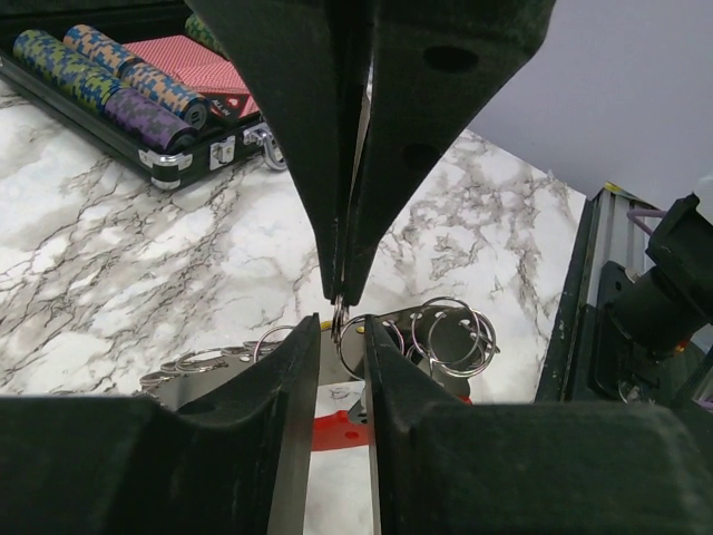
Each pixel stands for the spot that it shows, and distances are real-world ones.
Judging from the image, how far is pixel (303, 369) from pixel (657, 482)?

78 millimetres

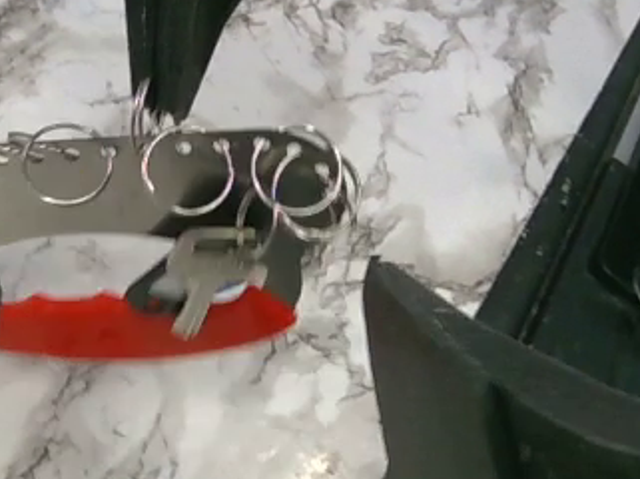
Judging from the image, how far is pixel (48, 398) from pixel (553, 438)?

226 millimetres

